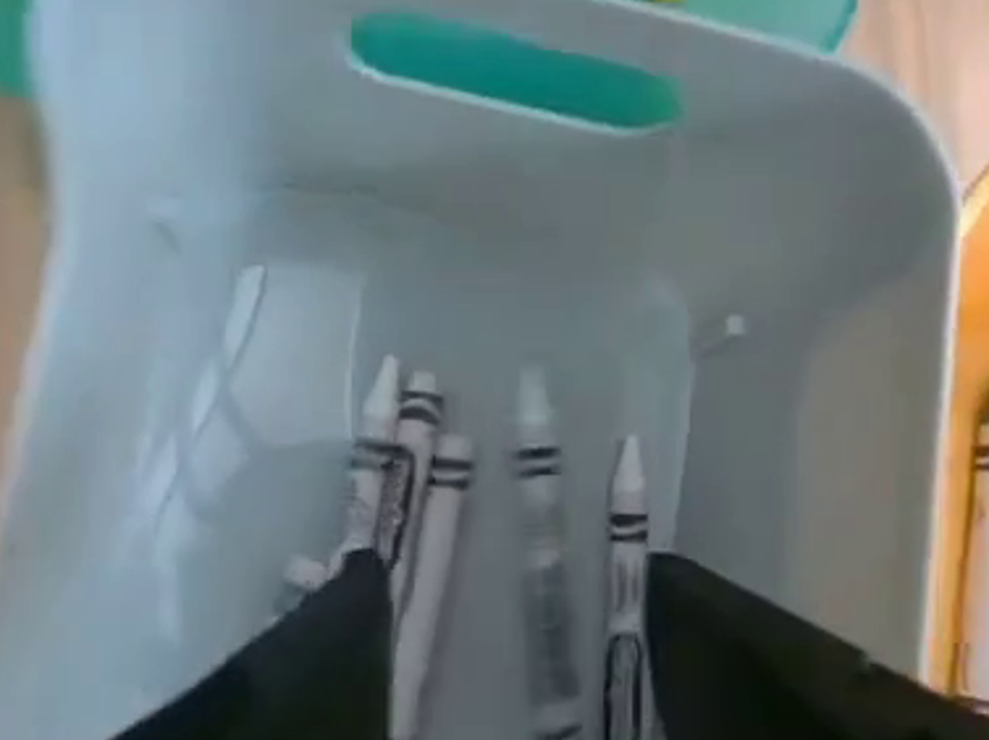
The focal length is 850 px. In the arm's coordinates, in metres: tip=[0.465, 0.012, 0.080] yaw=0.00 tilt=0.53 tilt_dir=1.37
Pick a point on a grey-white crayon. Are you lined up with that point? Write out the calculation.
Grey-white crayon: at (549, 617)
Going straight down, the gripper lands at: (455, 583)
Gap right in the picture ≈ 0.022 m
Gap up in the picture ≈ -0.007 m
Picture right, in the arm's axes = (cos(yaw), sin(yaw)) = (cos(0.00), sin(0.00)) = (1.000, 0.000)
Picture up, in the arm's axes = (-sin(yaw), cos(yaw)) = (0.000, 1.000)
Move = gap right × picture right + gap up × picture up = 0.022 × (1.000, 0.000) + (-0.007) × (0.000, 1.000) = (0.022, -0.007) m
Target = tip + move = (0.465, 0.012) + (0.022, -0.007) = (0.487, 0.005) m
Distance to move = √(0.022² + (-0.007)²) = 0.023 m
Lined up (within 0.02 m)? 0.023 ≥ 0.02, so no
